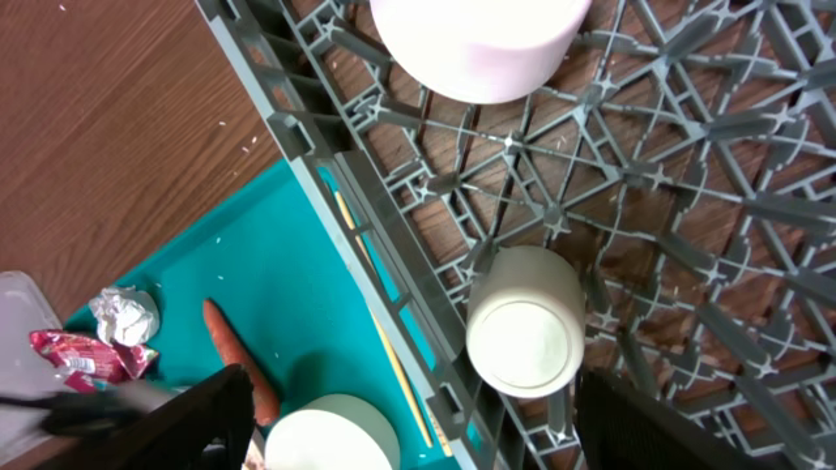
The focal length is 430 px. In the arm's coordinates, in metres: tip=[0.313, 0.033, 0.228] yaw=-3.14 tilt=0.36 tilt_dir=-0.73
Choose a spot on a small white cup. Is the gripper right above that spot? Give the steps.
Small white cup: pixel (527, 295)
Spot straight below the gripper: (499, 225)
Error right in the image ≈ 0.023 m
Error up in the image ≈ -0.016 m
Image right, in the arm's axes = (cos(yaw), sin(yaw)) = (cos(-3.14), sin(-3.14)) = (-1.000, -0.002)
Image up, in the arm's axes = (-sin(yaw), cos(yaw)) = (0.002, -1.000)
Move = error right × image right + error up × image up = 0.023 × (-1.000, -0.002) + (-0.016) × (0.002, -1.000) = (-0.023, 0.016) m
Goal = tip + move = (0.313, 0.033) + (-0.023, 0.016) = (0.290, 0.049) m
Length of the move = √((-0.023)² + 0.016²) = 0.028 m
Lined up (within 0.02 m)? 0.028 ≥ 0.02, so no
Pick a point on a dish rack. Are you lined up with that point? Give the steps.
Dish rack: pixel (645, 203)
Spot straight below the gripper: (499, 225)
Error right in the image ≈ 0.096 m
Error up in the image ≈ 0.020 m
Image right, in the arm's axes = (cos(yaw), sin(yaw)) = (cos(-3.14), sin(-3.14)) = (-1.000, -0.002)
Image up, in the arm's axes = (-sin(yaw), cos(yaw)) = (0.002, -1.000)
Move = error right × image right + error up × image up = 0.096 × (-1.000, -0.002) + 0.020 × (0.002, -1.000) = (-0.096, -0.020) m
Goal = tip + move = (0.313, 0.033) + (-0.096, -0.020) = (0.217, 0.013) m
Length of the move = √((-0.096)² + (-0.020)²) = 0.098 m
Lined up (within 0.02 m)? 0.098 ≥ 0.02, so no
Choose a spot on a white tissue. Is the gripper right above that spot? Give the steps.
White tissue: pixel (123, 307)
Spot straight below the gripper: (499, 225)
Error right in the image ≈ -0.339 m
Error up in the image ≈ -0.092 m
Image right, in the arm's axes = (cos(yaw), sin(yaw)) = (cos(-3.14), sin(-3.14)) = (-1.000, -0.002)
Image up, in the arm's axes = (-sin(yaw), cos(yaw)) = (0.002, -1.000)
Move = error right × image right + error up × image up = -0.339 × (-1.000, -0.002) + (-0.092) × (0.002, -1.000) = (0.339, 0.093) m
Goal = tip + move = (0.313, 0.033) + (0.339, 0.093) = (0.652, 0.126) m
Length of the move = √(0.339² + 0.093²) = 0.352 m
Lined up (within 0.02 m)? 0.352 ≥ 0.02, so no
